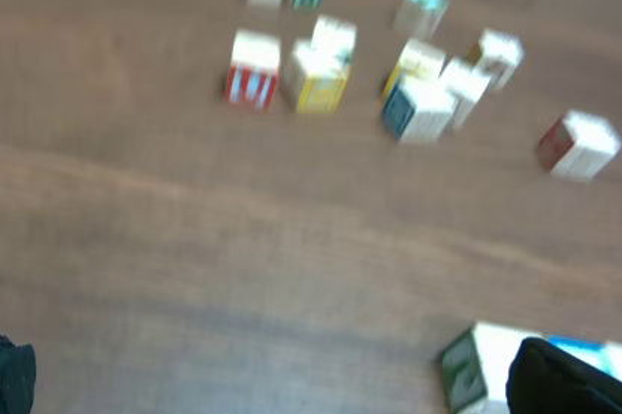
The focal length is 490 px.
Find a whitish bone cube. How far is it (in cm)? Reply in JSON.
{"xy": [495, 56], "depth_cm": 37.6}
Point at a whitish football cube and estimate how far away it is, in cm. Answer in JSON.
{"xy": [577, 147], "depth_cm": 31.8}
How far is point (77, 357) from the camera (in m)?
0.186
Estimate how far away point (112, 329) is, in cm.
19.6
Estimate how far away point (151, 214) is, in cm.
24.0
